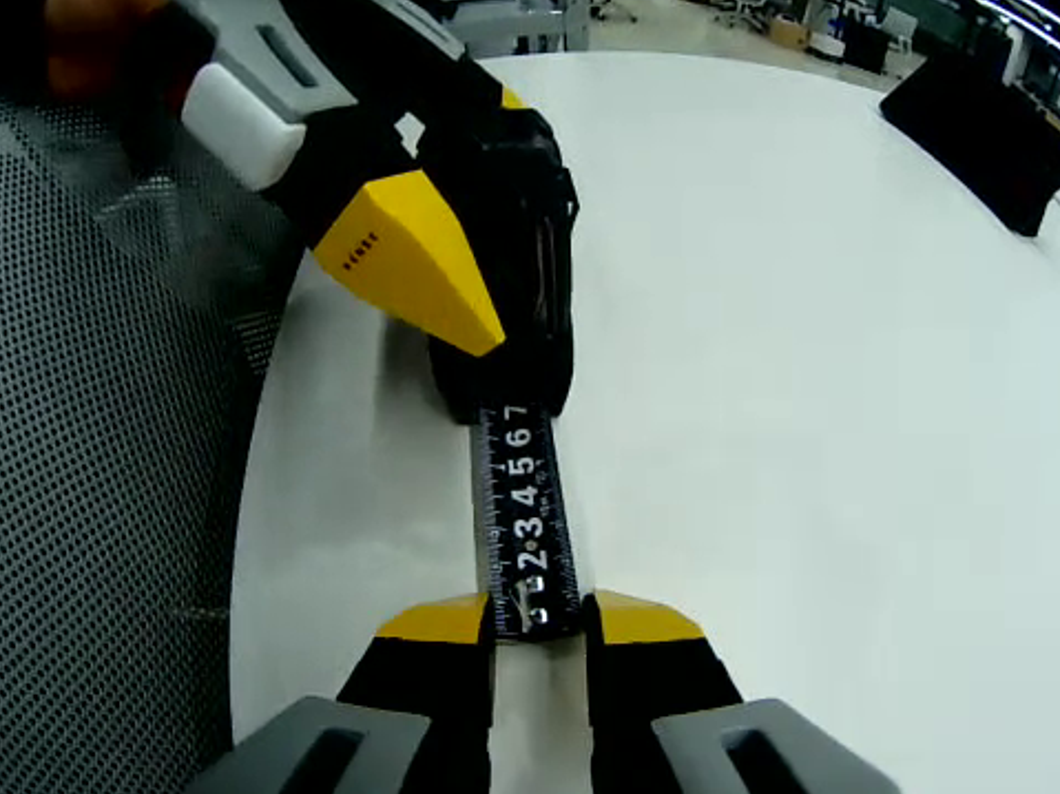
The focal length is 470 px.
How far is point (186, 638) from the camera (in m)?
0.122
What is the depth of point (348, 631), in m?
0.121
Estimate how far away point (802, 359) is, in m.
0.173
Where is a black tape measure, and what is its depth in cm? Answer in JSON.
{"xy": [521, 523], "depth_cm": 13.0}
